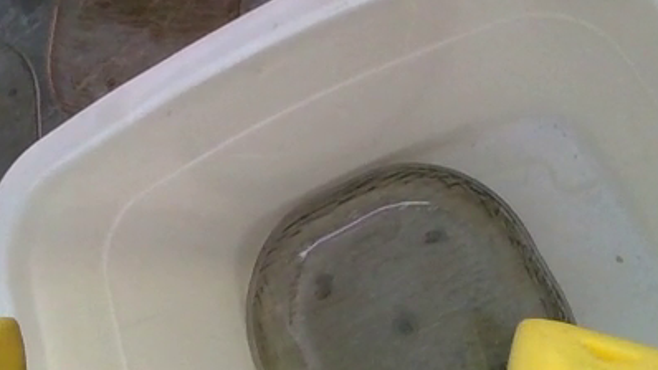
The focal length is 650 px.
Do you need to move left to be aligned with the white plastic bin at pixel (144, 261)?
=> yep
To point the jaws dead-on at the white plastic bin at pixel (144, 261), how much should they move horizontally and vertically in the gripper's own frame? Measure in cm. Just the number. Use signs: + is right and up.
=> (-5.1, -10.4)
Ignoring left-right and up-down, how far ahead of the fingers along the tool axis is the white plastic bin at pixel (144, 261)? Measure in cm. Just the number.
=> 14.6
